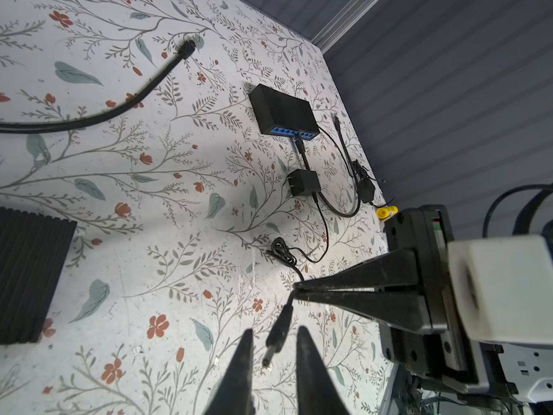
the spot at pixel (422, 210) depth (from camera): 0.15 meters
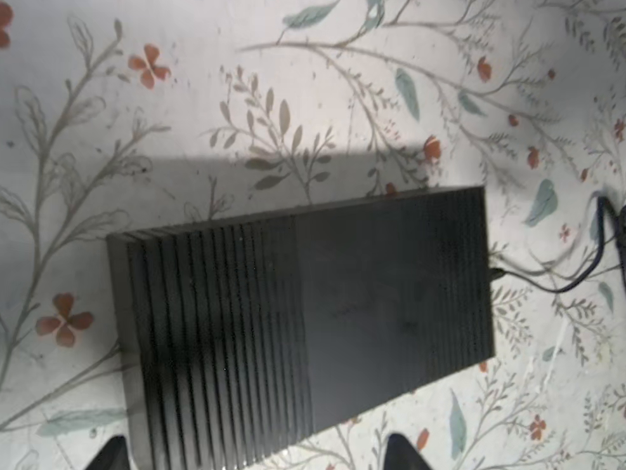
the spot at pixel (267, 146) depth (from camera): 0.15 meters
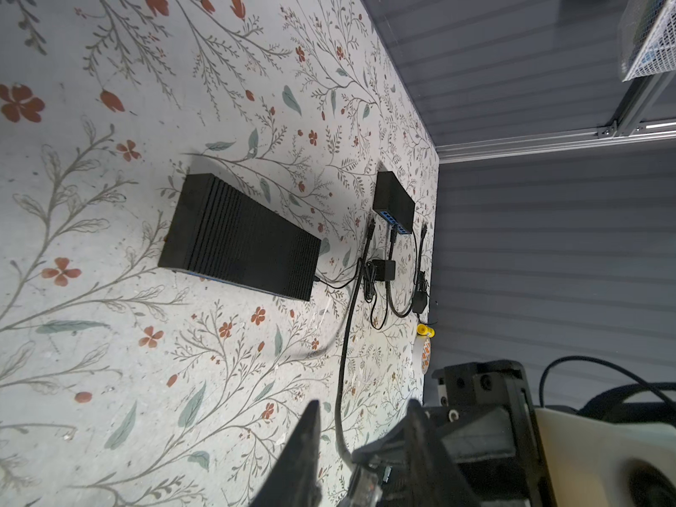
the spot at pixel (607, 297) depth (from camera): 0.64 meters
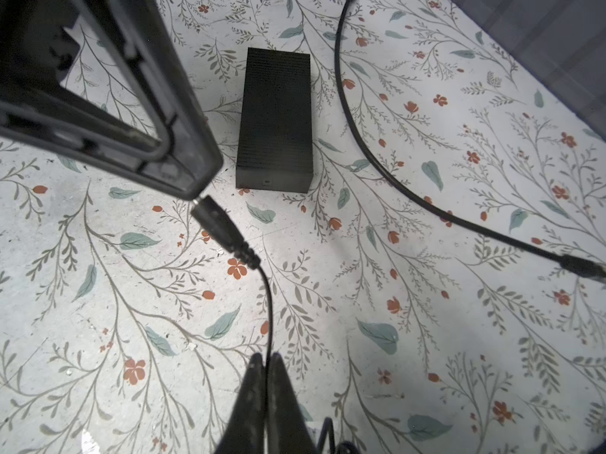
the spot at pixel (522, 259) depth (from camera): 0.26 meters
